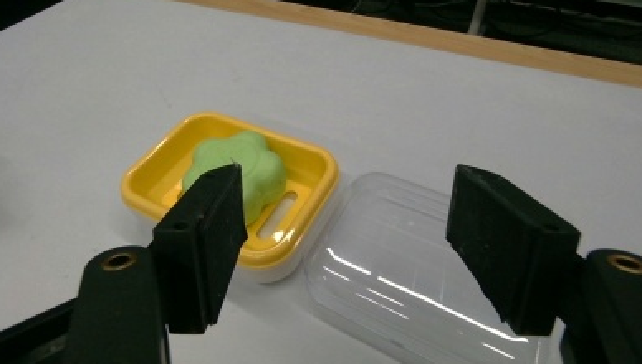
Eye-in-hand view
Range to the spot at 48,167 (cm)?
29.7 cm.
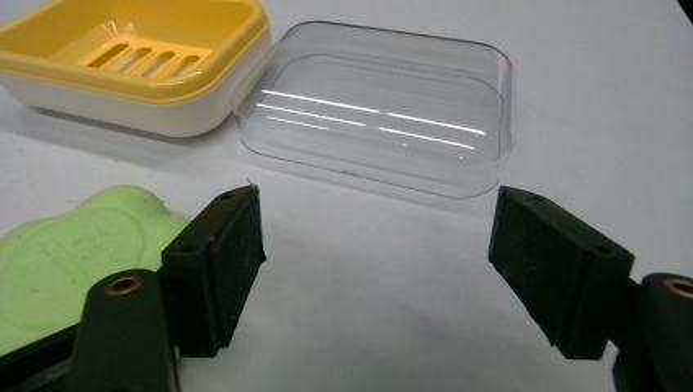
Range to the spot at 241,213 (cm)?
8.2 cm.
